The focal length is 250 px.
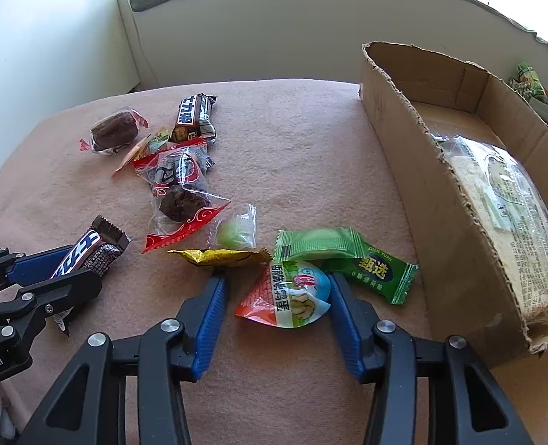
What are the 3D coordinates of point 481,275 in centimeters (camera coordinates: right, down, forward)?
(6.7, 1.8, 6.0)

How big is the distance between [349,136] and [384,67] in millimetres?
95

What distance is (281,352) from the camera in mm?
102

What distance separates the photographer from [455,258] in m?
0.08

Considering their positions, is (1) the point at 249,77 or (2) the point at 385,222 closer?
(2) the point at 385,222

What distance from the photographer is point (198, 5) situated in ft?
1.47

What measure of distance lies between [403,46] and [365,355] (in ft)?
0.84

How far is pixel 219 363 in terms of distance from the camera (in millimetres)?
100

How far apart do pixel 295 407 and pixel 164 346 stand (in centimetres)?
6.3

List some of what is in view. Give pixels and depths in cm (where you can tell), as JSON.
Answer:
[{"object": "cardboard box", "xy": [409, 151], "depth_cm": 11.6}, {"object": "small clear green candy", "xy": [236, 234]}, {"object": "green packet", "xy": [345, 262], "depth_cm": 11.9}, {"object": "yellow wrapper", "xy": [220, 257], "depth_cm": 11.3}, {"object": "large clear-wrapped pack", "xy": [512, 217]}]

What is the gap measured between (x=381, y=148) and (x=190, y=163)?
14.0 centimetres

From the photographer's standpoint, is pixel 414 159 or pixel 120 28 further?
pixel 120 28

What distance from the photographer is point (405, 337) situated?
0.07 m

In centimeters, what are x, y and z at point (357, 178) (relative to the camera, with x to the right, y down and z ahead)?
(5.6, -3.0, 16.2)

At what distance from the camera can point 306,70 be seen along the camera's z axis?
1.924ft

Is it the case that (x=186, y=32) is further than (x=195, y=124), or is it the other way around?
(x=186, y=32)

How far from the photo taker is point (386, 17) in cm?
42.0

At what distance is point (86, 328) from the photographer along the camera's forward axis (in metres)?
0.11
